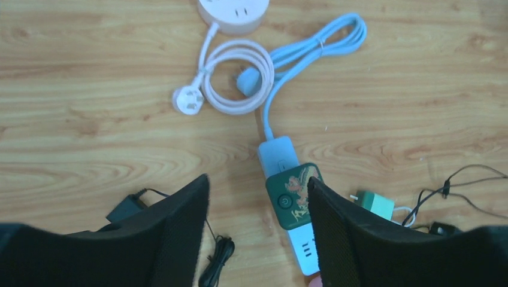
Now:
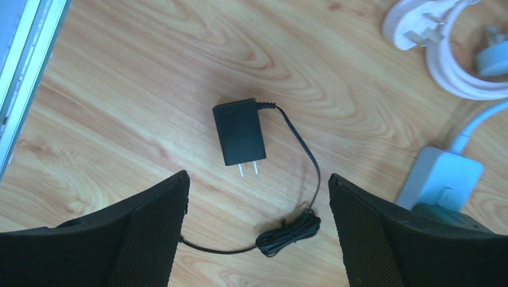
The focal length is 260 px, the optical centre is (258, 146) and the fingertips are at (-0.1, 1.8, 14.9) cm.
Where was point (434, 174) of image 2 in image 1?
[264, 158]
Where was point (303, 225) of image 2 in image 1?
[219, 251]
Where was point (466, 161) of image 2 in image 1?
[277, 140]
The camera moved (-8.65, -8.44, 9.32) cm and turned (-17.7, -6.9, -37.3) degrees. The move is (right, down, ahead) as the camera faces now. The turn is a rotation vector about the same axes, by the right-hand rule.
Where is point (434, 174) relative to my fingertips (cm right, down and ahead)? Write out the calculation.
In image 1: (264, 158)
Lens distortion: small
Without the rotation = (264, 158) rotated by (17.7, 6.9, 37.3) degrees = (311, 93)
Disparity in x = 311 - 434 = -123 px
Pixels from centre = 311 - 258 = 53 px
Depth = (focal length · move right - pixels from centre · move ahead) / disparity = (260 · (-8.65) - 53 · 9.32) / (-123) = (-2249 - 493.96) / (-123) = -2742.96 / (-123) = 22.3 cm
Right of the camera ≈ 15.3 cm
Down from the camera ≈ 2.5 cm
Offset = (right, down, depth) - fingertips = (15.3, 2.5, 22.3) - (-0.1, 1.8, 14.9) = (15.4, 0.7, 7.4) cm
If I closed now, would that point be between the fingertips? no
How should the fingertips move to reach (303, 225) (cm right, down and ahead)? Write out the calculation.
In image 1: (219, 251)
Lens distortion: small
Without the rotation = (219, 251) rotated by (17.7, 6.9, 37.3) degrees = (223, 138)
Disparity in y = 138 - 225 = -87 px
Pixels from centre = 138 - 146 = -8 px
Depth = (focal length · move down - pixels from centre · move ahead) / disparity = (260 · (-8.44) - (-8) · 9.32) / (-87) = (-2194.4 - (-74.56)) / (-87) = -2119.84 / (-87) = 24.4 cm
Right of the camera = (x - centre x) · depth / focal length = (303 - 258) · 24.4 / 260 = 4.2 cm
Down from the camera = (y - centre y) · depth / focal length = (225 - 146) · 24.4 / 260 = 7.4 cm
Offset = (right, down, depth) - fingertips = (4.2, 7.4, 24.4) - (-0.1, 1.8, 14.9) = (4.3, 5.6, 9.5) cm
If I closed now, would that point be between the fingertips? no
